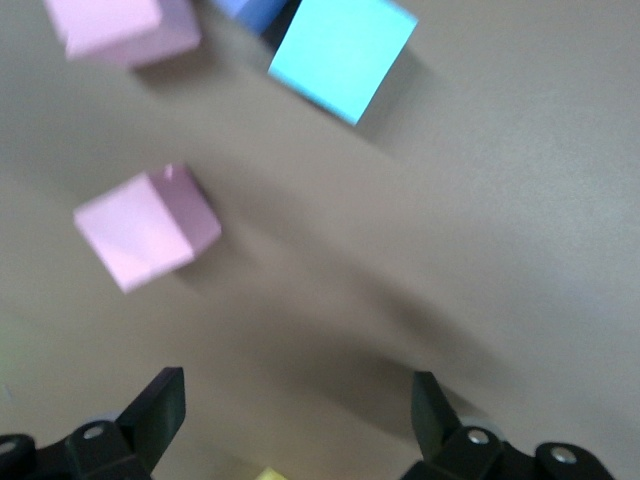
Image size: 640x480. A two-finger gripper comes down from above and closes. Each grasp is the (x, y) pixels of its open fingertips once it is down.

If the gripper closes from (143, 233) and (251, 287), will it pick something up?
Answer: No

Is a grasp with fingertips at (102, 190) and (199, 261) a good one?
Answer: Yes

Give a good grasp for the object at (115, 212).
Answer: [[137, 163], [173, 277]]

